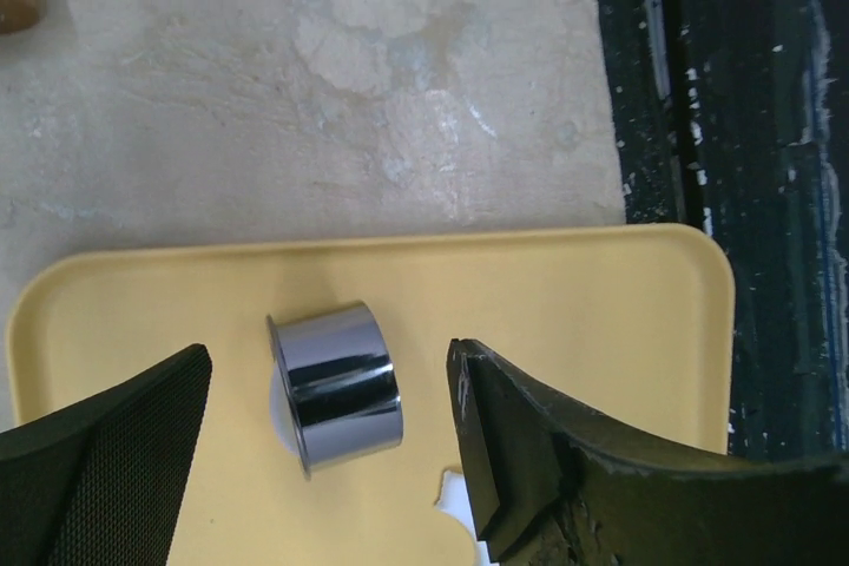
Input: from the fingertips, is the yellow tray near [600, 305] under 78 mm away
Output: no
